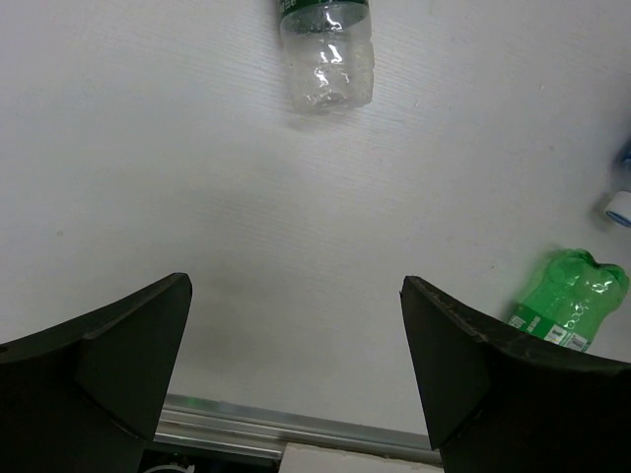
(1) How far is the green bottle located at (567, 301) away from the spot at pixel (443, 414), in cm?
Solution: 28.3
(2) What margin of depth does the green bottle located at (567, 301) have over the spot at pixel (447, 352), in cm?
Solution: 22.0
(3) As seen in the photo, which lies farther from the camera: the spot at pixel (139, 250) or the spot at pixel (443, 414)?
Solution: spot at pixel (139, 250)
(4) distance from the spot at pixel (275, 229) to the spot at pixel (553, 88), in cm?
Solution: 26.5
